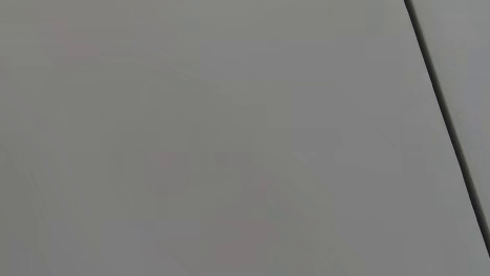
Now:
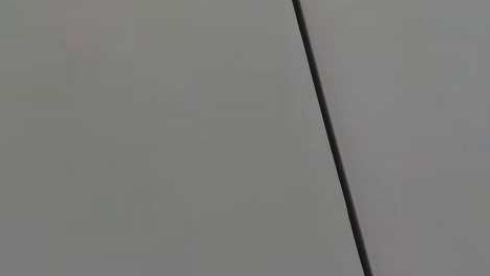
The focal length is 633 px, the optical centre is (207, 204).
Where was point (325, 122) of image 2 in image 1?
[437, 96]
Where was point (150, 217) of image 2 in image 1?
[274, 192]
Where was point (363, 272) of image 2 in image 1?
[482, 235]
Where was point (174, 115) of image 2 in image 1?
[292, 98]
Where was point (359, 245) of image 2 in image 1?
[476, 210]
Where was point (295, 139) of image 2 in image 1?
[408, 113]
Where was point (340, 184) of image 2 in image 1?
[454, 153]
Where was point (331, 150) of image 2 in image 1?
[443, 122]
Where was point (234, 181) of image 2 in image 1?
[351, 155]
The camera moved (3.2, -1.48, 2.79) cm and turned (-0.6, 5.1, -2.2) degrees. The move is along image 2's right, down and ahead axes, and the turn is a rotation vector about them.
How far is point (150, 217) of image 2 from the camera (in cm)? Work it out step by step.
Same point in image 1: (274, 192)
Lens distortion: small
Corrected for the turn = (274, 192) rotated by (0.6, -5.1, 2.2) degrees = (218, 187)
Shift in x = 218 - 150 = 68 px
Pixels from centre = 218 - 207 = 11 px
Depth = (focal length * move right - pixels from centre * move ahead) / shift = (633 * 3.2 - 11 * 2.79) / 68 = (2025.6 - 30.69) / 68 = 1994.91 / 68 = 29.3 cm
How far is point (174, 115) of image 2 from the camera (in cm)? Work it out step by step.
Same point in image 1: (292, 98)
Lens distortion: small
Corrected for the turn = (292, 98) rotated by (0.6, -5.1, 2.2) degrees = (239, 94)
Shift in x = 239 - 174 = 65 px
Pixels from centre = 239 - 207 = 32 px
Depth = (focal length * move right - pixels from centre * move ahead) / shift = (633 * 3.2 - 32 * 2.79) / 65 = (2025.6 - 89.28) / 65 = 1936.32 / 65 = 29.8 cm
